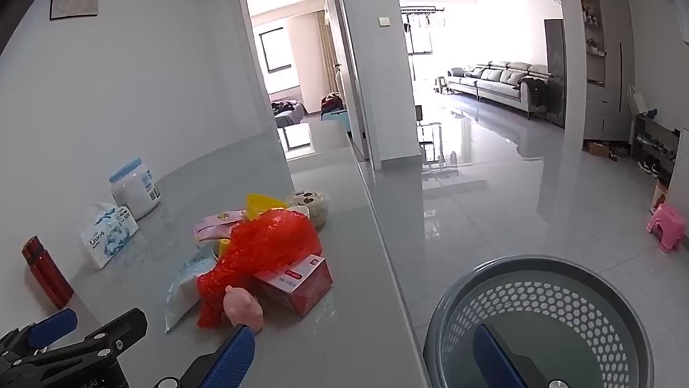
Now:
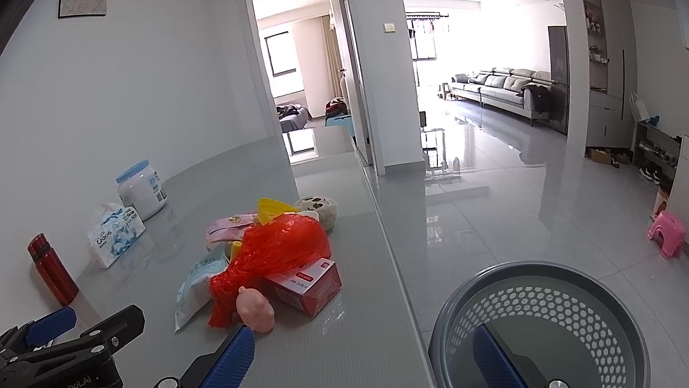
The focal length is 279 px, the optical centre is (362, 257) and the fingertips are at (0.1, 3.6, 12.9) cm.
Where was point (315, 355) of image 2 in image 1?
[305, 356]
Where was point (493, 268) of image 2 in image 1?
[491, 263]
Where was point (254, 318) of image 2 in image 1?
[242, 317]
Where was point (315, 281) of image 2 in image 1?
[304, 279]
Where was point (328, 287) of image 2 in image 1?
[318, 285]
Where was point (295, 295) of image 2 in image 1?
[283, 293]
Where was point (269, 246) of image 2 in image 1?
[256, 243]
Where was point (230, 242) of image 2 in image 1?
[218, 239]
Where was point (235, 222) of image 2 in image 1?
[223, 219]
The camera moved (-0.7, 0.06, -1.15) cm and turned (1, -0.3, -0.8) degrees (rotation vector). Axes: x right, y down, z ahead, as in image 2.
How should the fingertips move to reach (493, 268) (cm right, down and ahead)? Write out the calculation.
Match in image 1: (491, 263)
Lens distortion: small
Corrected for the turn = (491, 263) rotated by (-1, 0.3, 0.8) degrees = (493, 270)
Shift in y = 270 - 268 = 2 px, too small to triangulate
Depth by eye ≈ 31.5 cm
Right of the camera ≈ 16.0 cm
Down from the camera ≈ 1.4 cm
From the fingertips = (right, down, depth) - fingertips = (16.0, 1.4, 31.5) - (0.1, 3.6, 12.9) = (15.9, -2.2, 18.6) cm
Would the fingertips close on that exact spot? no
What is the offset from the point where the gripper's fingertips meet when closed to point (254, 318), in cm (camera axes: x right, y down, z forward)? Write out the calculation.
Match in image 1: (242, 317)
Lens distortion: too large to triangulate
Depth by eye ≈ 24.2 cm
Right of the camera ≈ -10.1 cm
Down from the camera ≈ 5.6 cm
From the fingertips = (right, down, depth) - fingertips = (-10.1, 5.6, 24.2) - (0.1, 3.6, 12.9) = (-10.2, 2.0, 11.3) cm
Would the fingertips close on that exact spot? no
